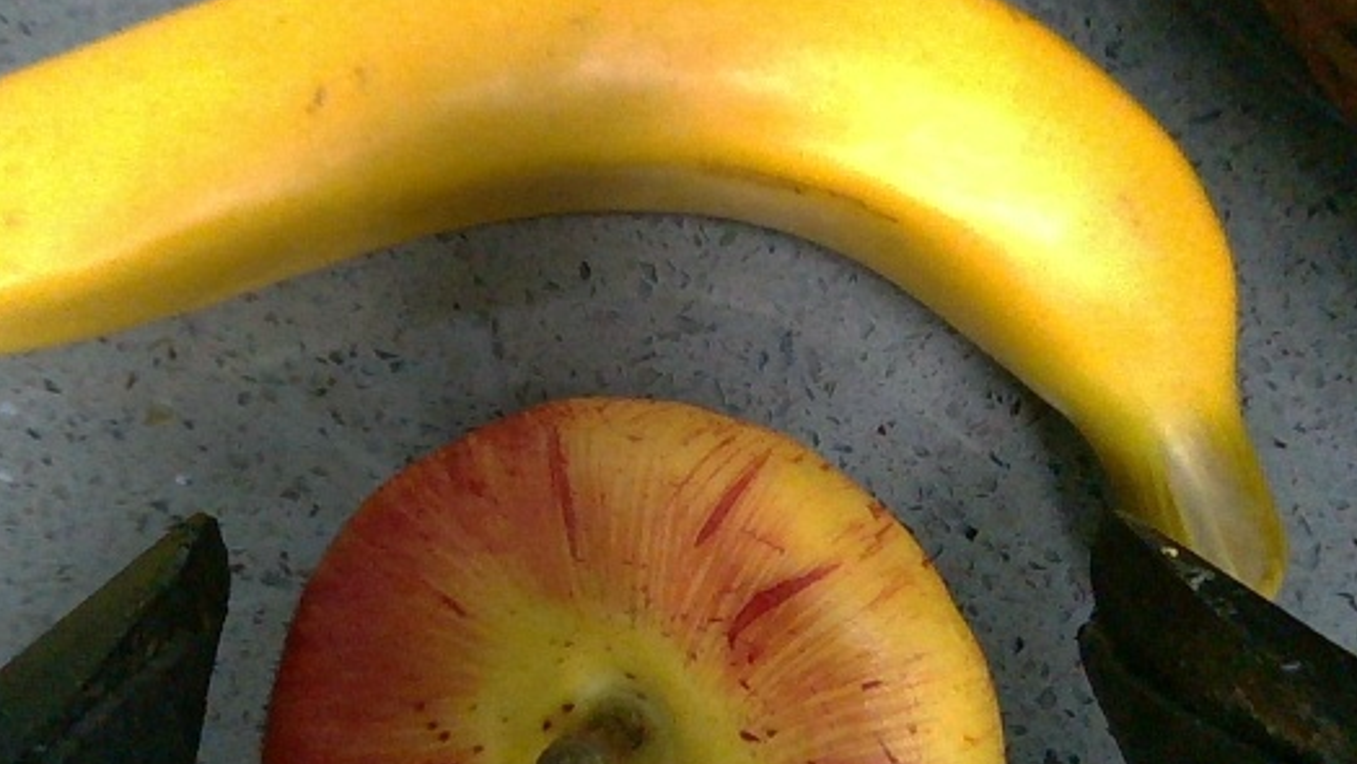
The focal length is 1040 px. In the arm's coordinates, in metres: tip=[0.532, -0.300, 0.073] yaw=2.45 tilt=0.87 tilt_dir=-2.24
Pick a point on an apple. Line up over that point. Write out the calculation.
Apple: pixel (635, 690)
Where the gripper would land: (638, 533)
Error right in the picture ≈ -0.001 m
Error up in the picture ≈ -0.015 m
Picture right, in the arm's axes = (cos(yaw), sin(yaw)) = (cos(2.45), sin(2.45)) = (-0.770, 0.638)
Picture up, in the arm's axes = (-sin(yaw), cos(yaw)) = (-0.638, -0.770)
Move = error right × picture right + error up × picture up = -0.001 × (-0.770, 0.638) + (-0.015) × (-0.638, -0.770) = (0.010, 0.011) m
Target = tip + move = (0.532, -0.300) + (0.010, 0.011) = (0.542, -0.289) m
Length of the move = √(0.010² + 0.011²) = 0.015 m
Lined up before the move (within 0.02 m)? 0.015 < 0.02, so yes
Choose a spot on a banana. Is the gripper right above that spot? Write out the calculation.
Banana: pixel (576, 117)
Where the gripper would land: (638, 533)
Error right in the picture ≈ -0.006 m
Error up in the picture ≈ 0.050 m
Picture right, in the arm's axes = (cos(yaw), sin(yaw)) = (cos(2.45), sin(2.45)) = (-0.770, 0.638)
Picture up, in the arm's axes = (-sin(yaw), cos(yaw)) = (-0.638, -0.770)
Move = error right × picture right + error up × picture up = -0.006 × (-0.770, 0.638) + 0.050 × (-0.638, -0.770) = (-0.027, -0.042) m
Target = tip + move = (0.532, -0.300) + (-0.027, -0.042) = (0.505, -0.342) m
Length of the move = √((-0.027)² + (-0.042)²) = 0.050 m
Lined up (within 0.02 m)? 0.050 ≥ 0.02, so no
